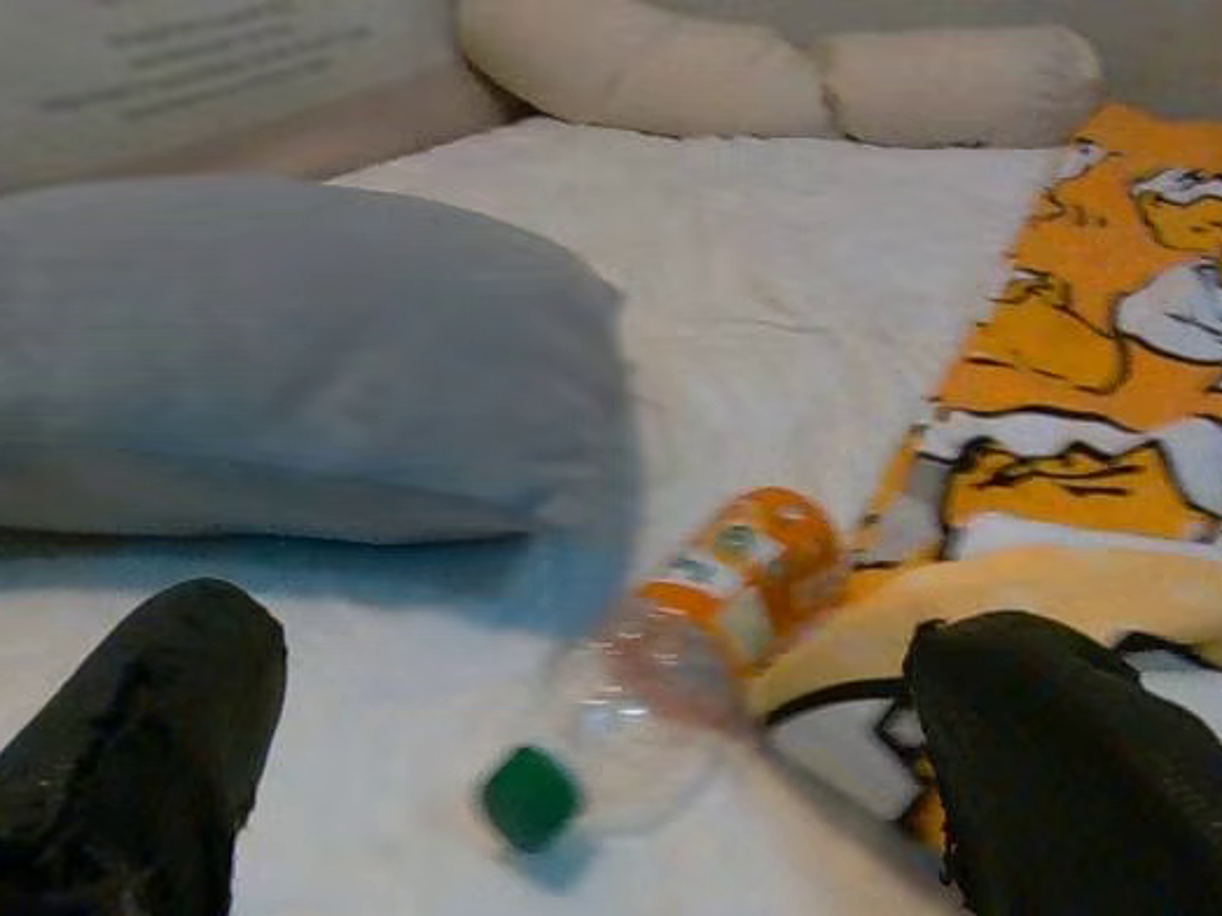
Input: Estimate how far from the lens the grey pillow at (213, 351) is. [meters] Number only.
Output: 0.36
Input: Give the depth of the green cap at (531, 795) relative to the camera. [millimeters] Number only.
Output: 276
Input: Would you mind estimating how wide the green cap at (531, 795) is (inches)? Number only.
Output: 1
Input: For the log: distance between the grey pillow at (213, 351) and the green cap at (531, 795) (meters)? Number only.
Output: 0.21
